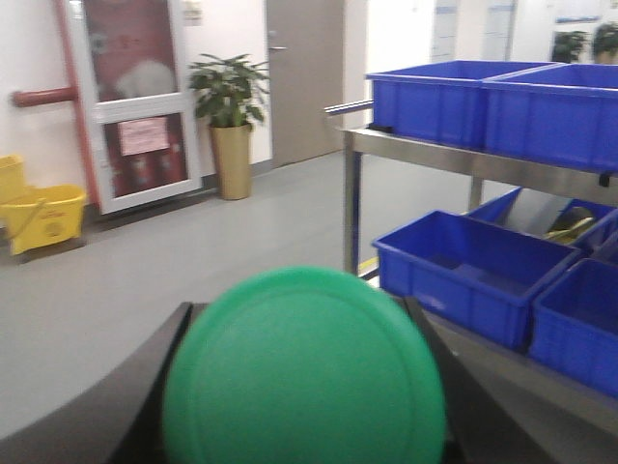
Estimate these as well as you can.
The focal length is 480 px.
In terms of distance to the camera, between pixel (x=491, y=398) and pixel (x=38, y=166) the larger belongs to pixel (x=38, y=166).
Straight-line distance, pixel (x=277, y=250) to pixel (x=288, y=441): 262 centimetres.
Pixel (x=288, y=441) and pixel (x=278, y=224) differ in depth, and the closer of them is pixel (x=288, y=441).
